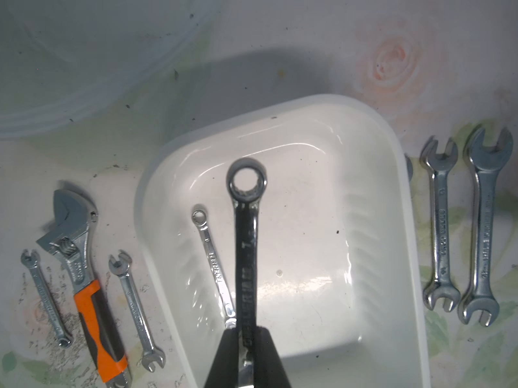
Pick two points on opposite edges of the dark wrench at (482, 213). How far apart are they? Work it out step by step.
True size ≈ 14.5 cm
Edges: (475, 310), (488, 147)
Size in the image = √((488 − 475)² + (310 − 147)²) = 164 px
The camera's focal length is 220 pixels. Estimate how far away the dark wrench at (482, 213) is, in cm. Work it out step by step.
Distance = focal length × true size ÷ size in the image = 220 × 14.5 ÷ 164 = 19.5 cm
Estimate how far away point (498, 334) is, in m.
0.22
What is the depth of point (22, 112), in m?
0.18
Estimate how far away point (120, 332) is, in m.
0.22
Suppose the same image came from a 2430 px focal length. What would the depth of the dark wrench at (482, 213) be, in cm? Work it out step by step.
Distance = focal length × true size ÷ size in the image = 2430 × 14.5 ÷ 164 = 214.8 cm
